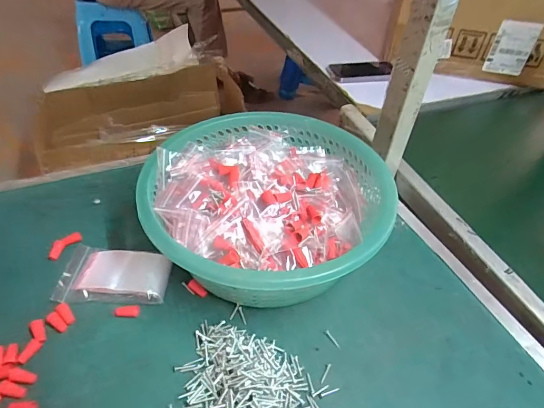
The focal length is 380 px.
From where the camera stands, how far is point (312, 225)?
40.1cm

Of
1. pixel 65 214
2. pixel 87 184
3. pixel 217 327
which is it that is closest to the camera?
pixel 217 327

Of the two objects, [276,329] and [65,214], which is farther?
[65,214]

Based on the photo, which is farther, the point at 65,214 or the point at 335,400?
the point at 65,214

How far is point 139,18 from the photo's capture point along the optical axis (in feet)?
6.180

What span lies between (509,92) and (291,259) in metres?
0.755

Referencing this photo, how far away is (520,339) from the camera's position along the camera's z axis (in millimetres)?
405

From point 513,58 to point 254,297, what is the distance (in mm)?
774

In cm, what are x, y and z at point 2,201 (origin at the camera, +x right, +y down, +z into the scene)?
(-35.5, -0.4, 50.2)

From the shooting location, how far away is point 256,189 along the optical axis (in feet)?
1.355

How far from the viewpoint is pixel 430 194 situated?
55.4 centimetres

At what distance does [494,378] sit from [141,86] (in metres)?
1.393

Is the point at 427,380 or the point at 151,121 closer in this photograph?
the point at 427,380

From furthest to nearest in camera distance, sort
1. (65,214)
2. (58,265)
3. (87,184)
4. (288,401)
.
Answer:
1. (87,184)
2. (65,214)
3. (58,265)
4. (288,401)

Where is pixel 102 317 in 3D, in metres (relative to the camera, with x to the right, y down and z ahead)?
(-0.177, 0.118, 0.396)

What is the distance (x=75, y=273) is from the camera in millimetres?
427

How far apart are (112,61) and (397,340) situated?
1.310 meters

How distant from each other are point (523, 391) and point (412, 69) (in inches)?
14.56

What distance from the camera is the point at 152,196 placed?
1.314 feet

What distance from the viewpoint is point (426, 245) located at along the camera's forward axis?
498mm

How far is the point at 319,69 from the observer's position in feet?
2.803

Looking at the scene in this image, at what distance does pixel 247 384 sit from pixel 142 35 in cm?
196.9

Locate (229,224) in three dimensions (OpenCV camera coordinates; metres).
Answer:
(-0.043, 0.021, 0.378)
